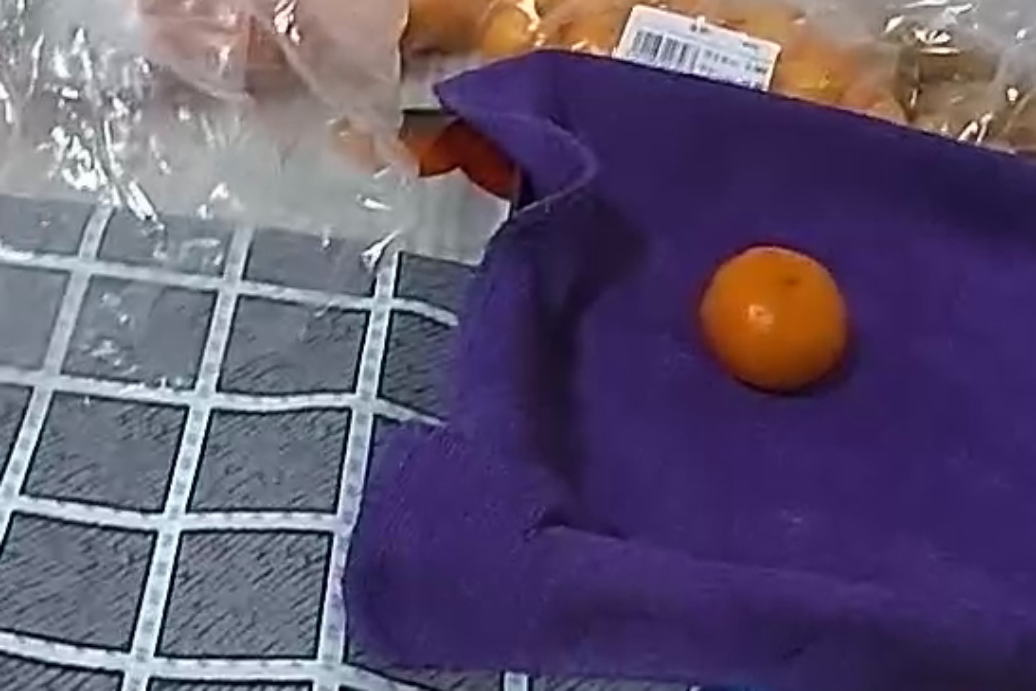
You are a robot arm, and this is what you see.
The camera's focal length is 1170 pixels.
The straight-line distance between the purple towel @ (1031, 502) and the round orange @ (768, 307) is 0.097 m.
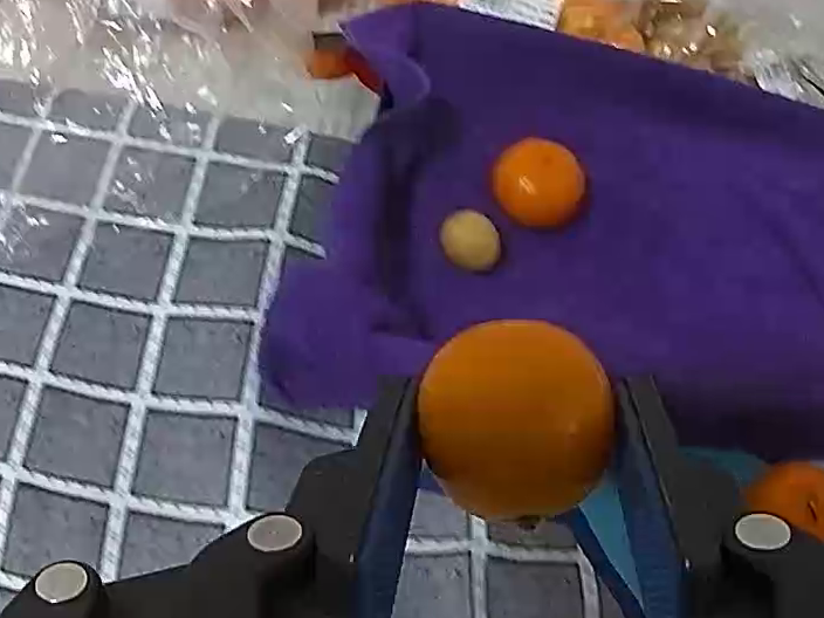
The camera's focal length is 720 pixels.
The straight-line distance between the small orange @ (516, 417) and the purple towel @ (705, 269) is 0.257 m.
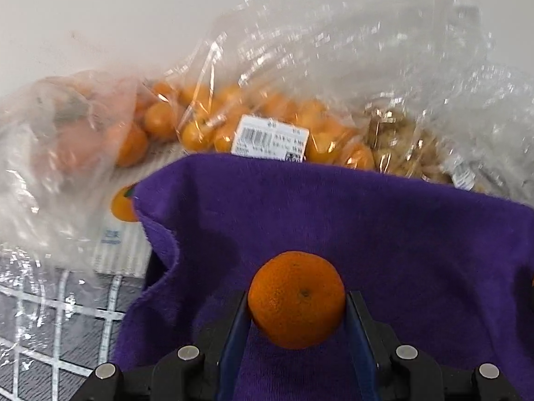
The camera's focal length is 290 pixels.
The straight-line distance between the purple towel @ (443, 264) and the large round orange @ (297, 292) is 0.150 m.
